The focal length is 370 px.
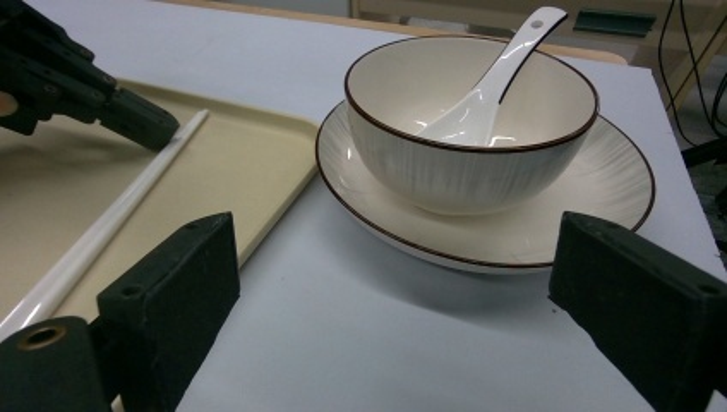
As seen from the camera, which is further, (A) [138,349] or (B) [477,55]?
(B) [477,55]

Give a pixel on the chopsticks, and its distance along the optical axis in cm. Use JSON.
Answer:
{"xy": [110, 213], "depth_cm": 20.7}

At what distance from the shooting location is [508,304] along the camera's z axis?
167 mm

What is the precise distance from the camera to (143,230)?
198 mm

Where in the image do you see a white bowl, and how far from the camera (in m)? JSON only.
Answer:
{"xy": [463, 163], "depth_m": 0.139}

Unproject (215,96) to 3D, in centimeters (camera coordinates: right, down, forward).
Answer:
(-12.5, -9.3, 31.5)

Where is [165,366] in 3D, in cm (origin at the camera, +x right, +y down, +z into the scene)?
(-3.4, 2.8, 6.4)

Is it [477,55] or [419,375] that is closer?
[419,375]

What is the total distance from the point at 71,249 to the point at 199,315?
0.161 metres

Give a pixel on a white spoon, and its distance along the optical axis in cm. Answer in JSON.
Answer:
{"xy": [487, 88], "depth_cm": 19.9}

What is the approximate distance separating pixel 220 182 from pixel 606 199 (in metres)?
0.219

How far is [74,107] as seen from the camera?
212mm

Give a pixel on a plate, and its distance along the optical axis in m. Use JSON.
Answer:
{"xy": [602, 191], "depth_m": 0.202}

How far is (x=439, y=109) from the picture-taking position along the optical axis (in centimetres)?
22.3

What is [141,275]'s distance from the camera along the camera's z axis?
0.065 m

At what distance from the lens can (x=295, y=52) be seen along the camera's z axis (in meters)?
0.386

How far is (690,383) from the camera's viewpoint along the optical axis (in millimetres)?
62

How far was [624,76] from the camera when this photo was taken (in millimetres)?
339

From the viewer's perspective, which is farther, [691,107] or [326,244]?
[691,107]

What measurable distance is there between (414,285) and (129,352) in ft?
0.432

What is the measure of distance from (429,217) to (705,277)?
14.3 cm
